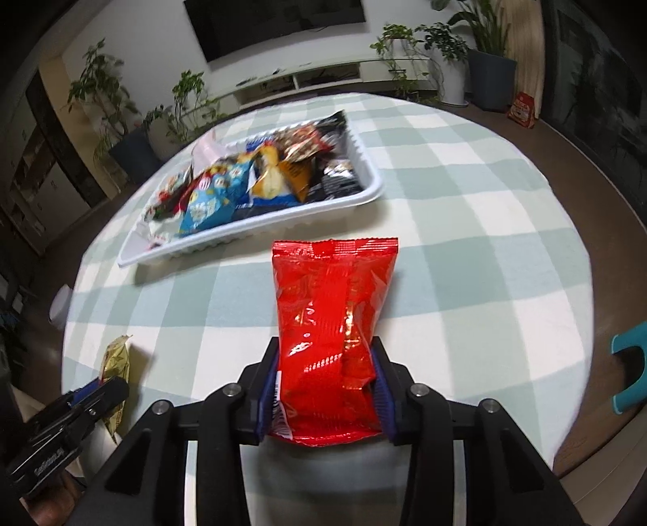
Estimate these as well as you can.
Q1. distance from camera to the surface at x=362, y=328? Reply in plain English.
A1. In camera coordinates, the surface at x=362, y=328 has a depth of 0.10 m.

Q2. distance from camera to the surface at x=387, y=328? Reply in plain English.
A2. In camera coordinates, the surface at x=387, y=328 has a depth of 0.14 m.

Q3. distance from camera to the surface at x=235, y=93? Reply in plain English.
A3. In camera coordinates, the surface at x=235, y=93 has a depth of 1.46 m.

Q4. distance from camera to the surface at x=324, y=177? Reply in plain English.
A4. In camera coordinates, the surface at x=324, y=177 has a depth of 0.20 m.

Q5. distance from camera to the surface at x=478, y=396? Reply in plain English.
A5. In camera coordinates, the surface at x=478, y=396 has a depth of 0.10 m.

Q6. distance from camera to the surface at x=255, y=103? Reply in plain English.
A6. In camera coordinates, the surface at x=255, y=103 has a depth of 1.58 m.

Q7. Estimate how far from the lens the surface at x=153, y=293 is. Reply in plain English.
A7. The surface at x=153, y=293 is at a depth of 0.20 m.

